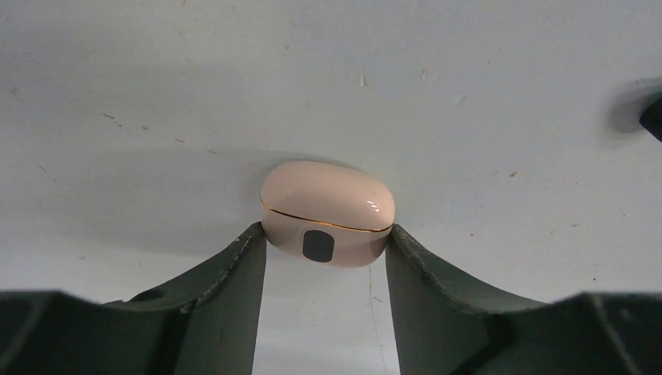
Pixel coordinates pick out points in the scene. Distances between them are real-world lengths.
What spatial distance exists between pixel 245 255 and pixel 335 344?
14.4cm

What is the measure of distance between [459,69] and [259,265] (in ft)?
0.295

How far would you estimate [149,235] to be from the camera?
0.609 ft

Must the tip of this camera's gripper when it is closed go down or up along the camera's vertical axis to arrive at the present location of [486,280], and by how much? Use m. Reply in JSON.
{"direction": "down", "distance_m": 0.026}

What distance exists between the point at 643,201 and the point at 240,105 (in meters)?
0.155

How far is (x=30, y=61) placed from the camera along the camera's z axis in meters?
0.132

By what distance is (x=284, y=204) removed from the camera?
130 millimetres

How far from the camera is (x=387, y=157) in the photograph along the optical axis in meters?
0.131

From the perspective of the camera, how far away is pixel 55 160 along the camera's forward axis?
6.42 inches

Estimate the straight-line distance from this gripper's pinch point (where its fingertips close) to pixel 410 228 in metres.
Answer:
0.036

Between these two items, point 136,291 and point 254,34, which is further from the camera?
point 136,291

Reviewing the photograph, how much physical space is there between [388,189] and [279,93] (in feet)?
0.187

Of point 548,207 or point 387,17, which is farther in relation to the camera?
point 548,207

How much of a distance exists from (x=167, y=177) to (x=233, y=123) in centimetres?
5.0

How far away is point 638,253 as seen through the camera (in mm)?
138

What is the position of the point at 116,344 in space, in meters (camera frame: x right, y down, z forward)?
(-0.029, 0.021, 0.044)

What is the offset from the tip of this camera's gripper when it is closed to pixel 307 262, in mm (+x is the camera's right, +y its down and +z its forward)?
(-12, 20, 27)

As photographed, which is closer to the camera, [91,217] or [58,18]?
[58,18]

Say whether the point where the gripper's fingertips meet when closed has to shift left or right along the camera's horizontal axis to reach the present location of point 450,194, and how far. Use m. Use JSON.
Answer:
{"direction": "right", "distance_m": 0.049}

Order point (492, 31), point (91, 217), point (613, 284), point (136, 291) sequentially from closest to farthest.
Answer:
1. point (492, 31)
2. point (613, 284)
3. point (91, 217)
4. point (136, 291)

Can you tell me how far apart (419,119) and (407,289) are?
0.198 feet

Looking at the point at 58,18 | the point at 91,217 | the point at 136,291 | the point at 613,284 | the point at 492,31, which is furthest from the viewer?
the point at 136,291

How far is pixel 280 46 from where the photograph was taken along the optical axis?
11.2cm

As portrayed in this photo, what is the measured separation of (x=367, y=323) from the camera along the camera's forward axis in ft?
0.657

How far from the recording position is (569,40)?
97 millimetres

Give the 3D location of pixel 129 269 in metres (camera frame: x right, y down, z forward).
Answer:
(-0.128, 0.051, 0.210)

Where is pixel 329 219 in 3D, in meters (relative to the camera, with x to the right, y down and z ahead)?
(-0.002, 0.012, 0.128)
